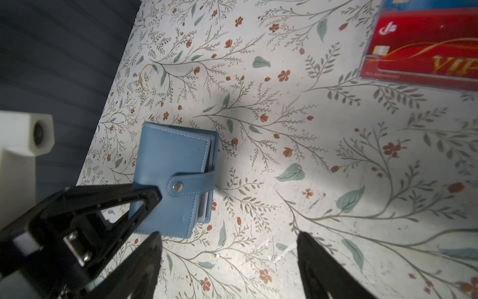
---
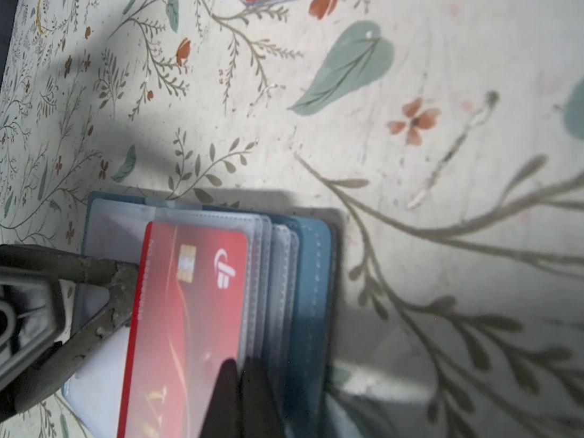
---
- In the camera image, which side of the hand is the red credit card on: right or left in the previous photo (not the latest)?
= right
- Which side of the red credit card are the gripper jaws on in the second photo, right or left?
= right
